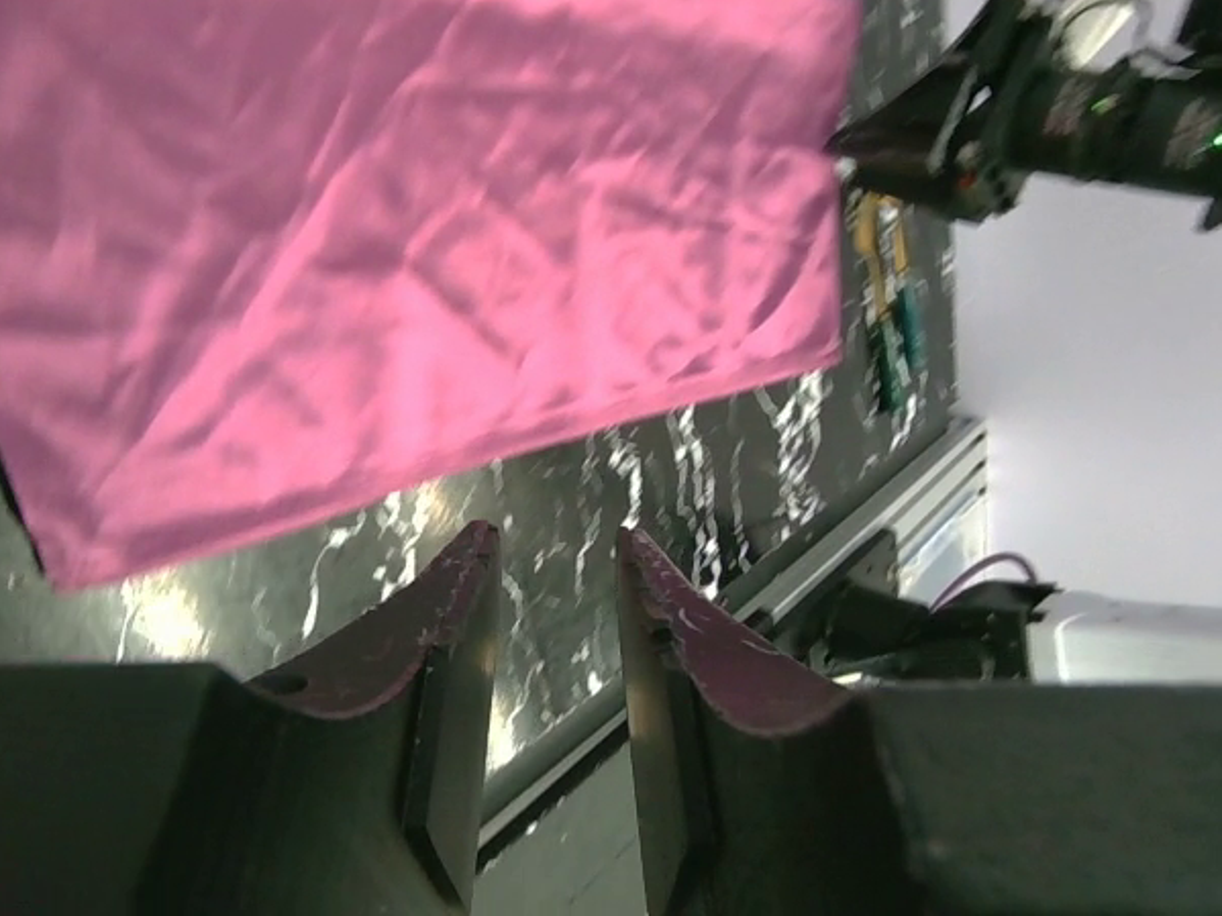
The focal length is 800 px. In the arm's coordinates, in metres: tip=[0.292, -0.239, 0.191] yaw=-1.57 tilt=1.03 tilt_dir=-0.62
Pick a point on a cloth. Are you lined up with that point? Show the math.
Cloth: at (317, 223)
Going straight down, the gripper lands at: (210, 448)
Offset right in the picture: about 0.038 m
Offset up in the picture: about 0.080 m
Picture right, in the arm's axes = (cos(yaw), sin(yaw)) = (cos(-1.57), sin(-1.57)) = (0.001, -1.000)
Picture up, in the arm's axes = (-sin(yaw), cos(yaw)) = (1.000, 0.001)
Move = offset right * picture right + offset up * picture up = 0.038 * (0.001, -1.000) + 0.080 * (1.000, 0.001) = (0.080, -0.038) m
Target = tip + move = (0.292, -0.239) + (0.080, -0.038) = (0.372, -0.277) m
Length of the move = sqrt(0.080^2 + (-0.038)^2) = 0.089 m
Lined up (within 0.02 m)? 0.089 >= 0.02, so no
